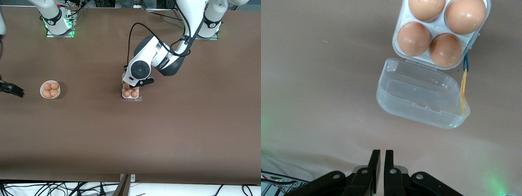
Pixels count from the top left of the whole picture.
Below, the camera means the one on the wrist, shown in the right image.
* **the brown egg at (414, 38) depth value:** 20 centimeters
* **the surface at (398, 107) compared to the surface at (281, 163), nearer:** The surface at (398, 107)
* **Distance (the surface at (336, 80), the brown egg at (414, 38)):** 18 centimeters
* **farther-by the surface at (315, 141) vs the surface at (336, 80):** 14 centimeters
* **more distant of the surface at (366, 134) / the surface at (414, 76):** The surface at (366, 134)
* **the surface at (285, 139) depth (from camera):** 45 centimeters
* **the surface at (366, 134) distance from the surface at (285, 139):** 25 centimeters
* **distance the surface at (414, 76) to the surface at (398, 107):** 9 centimeters
